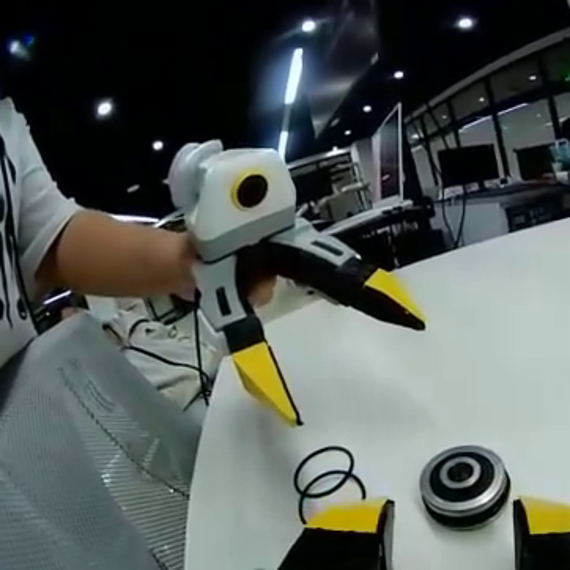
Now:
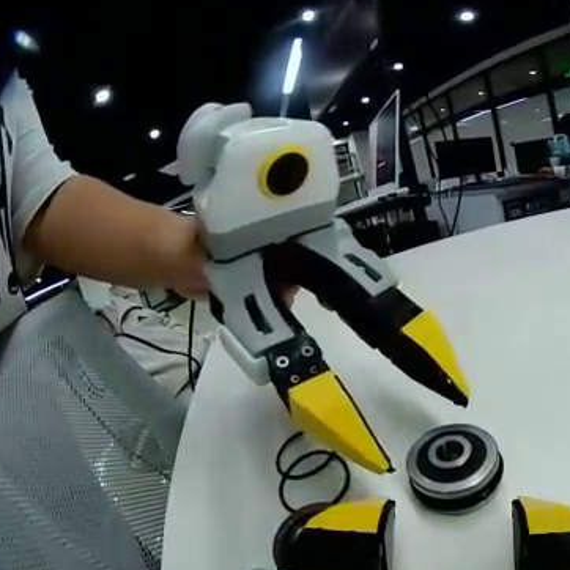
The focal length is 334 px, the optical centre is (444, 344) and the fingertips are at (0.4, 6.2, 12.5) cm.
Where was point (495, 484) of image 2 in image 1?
[502, 501]
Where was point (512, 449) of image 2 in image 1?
[512, 451]
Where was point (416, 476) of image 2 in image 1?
[429, 495]
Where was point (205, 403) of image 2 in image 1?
[219, 419]
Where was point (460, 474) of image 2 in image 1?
[470, 494]
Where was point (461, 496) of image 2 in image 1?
[471, 513]
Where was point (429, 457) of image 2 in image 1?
[440, 478]
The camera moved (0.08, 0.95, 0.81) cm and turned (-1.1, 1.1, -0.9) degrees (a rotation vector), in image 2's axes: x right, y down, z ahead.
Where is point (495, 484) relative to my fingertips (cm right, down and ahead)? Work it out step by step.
Same point in image 1: (502, 501)
Lens distortion: too large to triangulate
Depth by eye ≈ 13.4 cm
Right of the camera ≈ 2.2 cm
Down from the camera ≈ 6.0 cm
From the fingertips = (right, down, depth) - fingertips = (2.2, 6.0, 13.4) - (0.4, 6.2, 12.5) = (1.8, -0.2, 0.9) cm
Between the fingers? maybe
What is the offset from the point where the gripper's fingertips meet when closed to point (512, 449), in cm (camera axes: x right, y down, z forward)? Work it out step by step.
Same point in image 1: (512, 451)
Lens distortion: too large to triangulate
Depth by eye ≈ 16.0 cm
Right of the camera ≈ 3.4 cm
Down from the camera ≈ 5.3 cm
From the fingertips = (right, down, depth) - fingertips = (3.4, 5.3, 16.0) - (0.4, 6.2, 12.5) = (3.0, -0.9, 3.5) cm
Between the fingers? no
